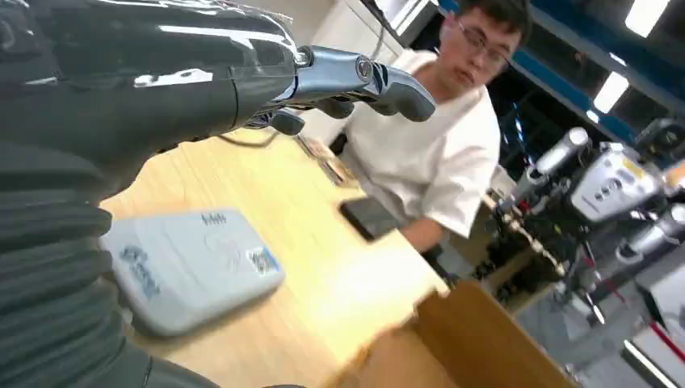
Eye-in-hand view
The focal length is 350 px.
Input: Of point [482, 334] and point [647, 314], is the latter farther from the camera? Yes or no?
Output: yes
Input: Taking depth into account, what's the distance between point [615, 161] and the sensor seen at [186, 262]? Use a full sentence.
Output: The direct distance between point [615, 161] and the sensor seen at [186, 262] works out to 204.1 centimeters.
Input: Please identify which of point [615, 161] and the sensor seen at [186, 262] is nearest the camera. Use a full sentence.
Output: Depth-wise, of point [615, 161] and the sensor seen at [186, 262], the nearer is the sensor seen at [186, 262].
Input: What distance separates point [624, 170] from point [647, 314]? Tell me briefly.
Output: Between point [624, 170] and point [647, 314], the distance is 178.8 centimeters.
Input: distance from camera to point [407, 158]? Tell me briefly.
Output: The range from the camera to point [407, 158] is 94.0 centimeters.
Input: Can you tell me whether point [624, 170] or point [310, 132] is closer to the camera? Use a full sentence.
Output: When point [624, 170] and point [310, 132] are compared by distance to the camera, the closer is point [310, 132].
